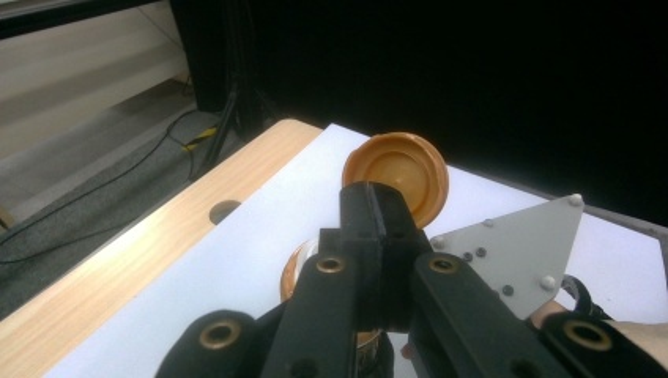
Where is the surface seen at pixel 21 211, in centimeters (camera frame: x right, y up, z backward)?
(-117.9, -8.5, -127.8)

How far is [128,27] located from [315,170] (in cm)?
130.8

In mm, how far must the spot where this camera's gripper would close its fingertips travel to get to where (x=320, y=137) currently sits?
477

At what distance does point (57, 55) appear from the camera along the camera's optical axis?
46.43 inches

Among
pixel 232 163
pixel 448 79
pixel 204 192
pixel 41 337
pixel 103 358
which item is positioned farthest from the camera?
pixel 448 79

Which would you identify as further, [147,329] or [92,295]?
[92,295]

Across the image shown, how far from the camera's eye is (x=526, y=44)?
73.1 centimetres

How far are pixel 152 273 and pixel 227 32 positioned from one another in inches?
41.73

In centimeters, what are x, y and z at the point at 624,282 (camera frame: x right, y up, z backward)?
(34.1, -11.0, -39.8)

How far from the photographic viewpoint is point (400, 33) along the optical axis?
2.872 feet

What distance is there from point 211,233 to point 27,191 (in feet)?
4.664

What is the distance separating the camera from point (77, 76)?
125.9cm

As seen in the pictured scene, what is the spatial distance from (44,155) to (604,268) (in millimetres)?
1968

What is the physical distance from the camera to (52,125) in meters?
1.243

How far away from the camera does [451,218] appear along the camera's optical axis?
1.515 ft

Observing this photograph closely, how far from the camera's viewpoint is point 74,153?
1.535 m

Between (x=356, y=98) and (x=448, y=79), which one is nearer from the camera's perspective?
(x=448, y=79)

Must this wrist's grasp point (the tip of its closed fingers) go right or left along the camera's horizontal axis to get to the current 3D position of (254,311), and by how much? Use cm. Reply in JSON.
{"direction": "left", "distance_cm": 9.2}

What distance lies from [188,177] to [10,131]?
58.4 centimetres

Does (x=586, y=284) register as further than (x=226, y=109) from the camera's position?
No

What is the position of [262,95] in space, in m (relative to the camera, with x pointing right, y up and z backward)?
(-0.300, 0.392, -1.424)

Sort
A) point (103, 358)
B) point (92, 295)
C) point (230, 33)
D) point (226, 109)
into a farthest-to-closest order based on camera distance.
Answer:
point (226, 109)
point (230, 33)
point (92, 295)
point (103, 358)

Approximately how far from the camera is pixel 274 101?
4.549ft

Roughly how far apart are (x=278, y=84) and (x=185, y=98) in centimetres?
89.9

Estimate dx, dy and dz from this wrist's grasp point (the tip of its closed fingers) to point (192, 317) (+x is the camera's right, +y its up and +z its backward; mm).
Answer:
(-152, -122, -229)

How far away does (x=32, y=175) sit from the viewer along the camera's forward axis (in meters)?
1.415

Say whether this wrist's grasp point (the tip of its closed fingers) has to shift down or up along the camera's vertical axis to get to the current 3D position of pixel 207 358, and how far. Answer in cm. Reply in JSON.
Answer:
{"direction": "down", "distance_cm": 1.8}
